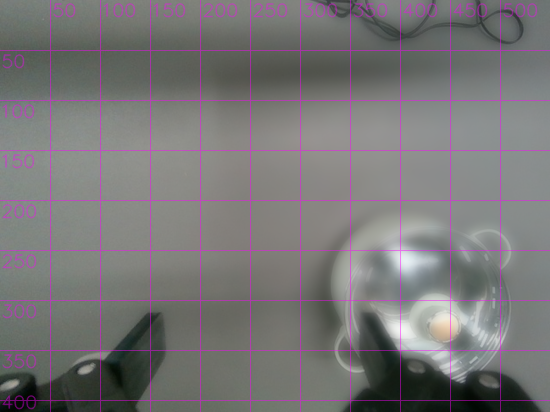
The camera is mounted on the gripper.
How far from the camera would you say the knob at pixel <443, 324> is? About 42.2 cm
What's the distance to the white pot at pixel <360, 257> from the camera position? About 49.0 cm
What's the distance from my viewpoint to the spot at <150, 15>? About 56.8 cm
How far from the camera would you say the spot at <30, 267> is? About 61.9 cm
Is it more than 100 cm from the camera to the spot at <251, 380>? Nope
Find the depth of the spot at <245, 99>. About 58.2 cm
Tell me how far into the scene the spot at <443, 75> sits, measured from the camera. About 57.5 cm
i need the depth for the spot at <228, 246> About 61.2 cm
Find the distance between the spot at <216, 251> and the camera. About 61.3 cm
